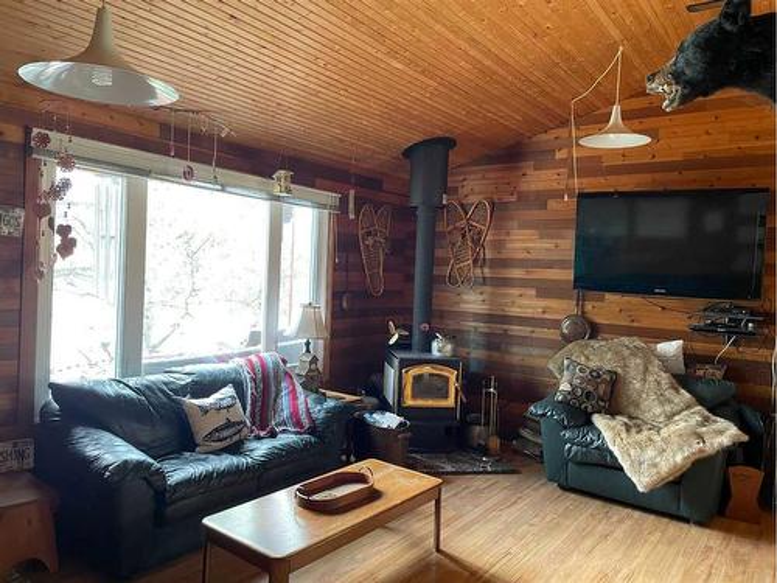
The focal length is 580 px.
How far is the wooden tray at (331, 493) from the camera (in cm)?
269.7
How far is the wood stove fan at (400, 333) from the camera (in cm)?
503.9
